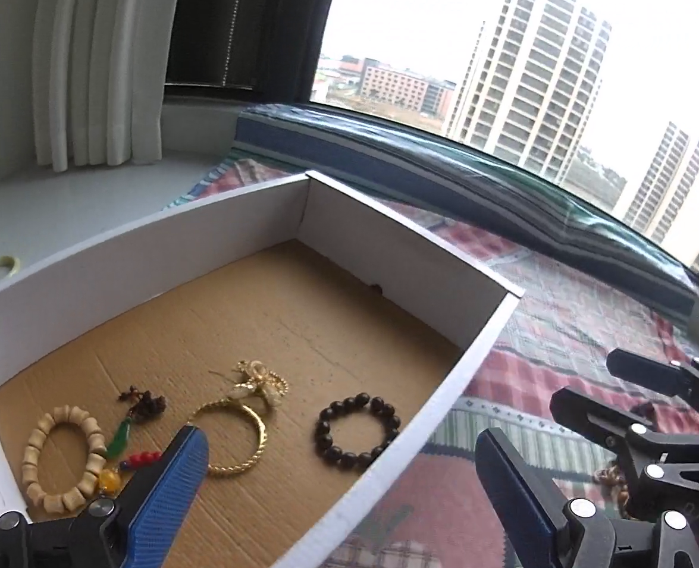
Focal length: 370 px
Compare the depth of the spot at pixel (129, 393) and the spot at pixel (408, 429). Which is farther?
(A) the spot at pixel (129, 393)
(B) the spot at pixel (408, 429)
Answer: (A)
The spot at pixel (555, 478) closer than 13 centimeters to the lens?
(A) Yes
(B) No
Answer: (B)
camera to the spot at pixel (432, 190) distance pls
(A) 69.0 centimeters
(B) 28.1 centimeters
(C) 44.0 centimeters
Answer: (A)
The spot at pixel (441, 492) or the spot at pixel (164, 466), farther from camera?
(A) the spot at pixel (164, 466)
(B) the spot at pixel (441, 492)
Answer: (B)
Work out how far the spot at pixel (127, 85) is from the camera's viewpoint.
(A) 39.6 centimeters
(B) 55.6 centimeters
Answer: (B)
